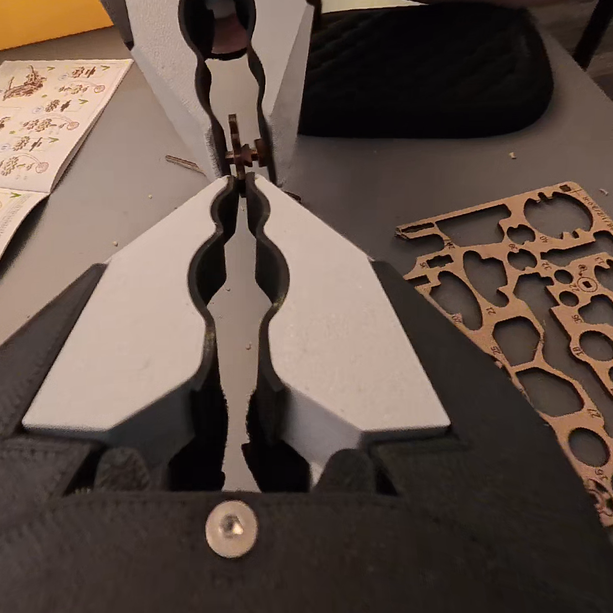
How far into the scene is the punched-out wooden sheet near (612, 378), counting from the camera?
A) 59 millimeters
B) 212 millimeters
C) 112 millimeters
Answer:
B
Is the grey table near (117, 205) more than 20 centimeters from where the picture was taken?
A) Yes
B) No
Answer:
A
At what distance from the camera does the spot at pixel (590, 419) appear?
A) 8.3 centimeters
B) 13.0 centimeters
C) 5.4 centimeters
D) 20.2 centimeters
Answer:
D
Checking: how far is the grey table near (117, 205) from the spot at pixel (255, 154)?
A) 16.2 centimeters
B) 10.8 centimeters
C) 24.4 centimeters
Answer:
A
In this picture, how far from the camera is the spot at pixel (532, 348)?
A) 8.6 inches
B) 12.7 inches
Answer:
A
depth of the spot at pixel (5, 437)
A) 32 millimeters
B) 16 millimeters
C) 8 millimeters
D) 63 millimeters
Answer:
D
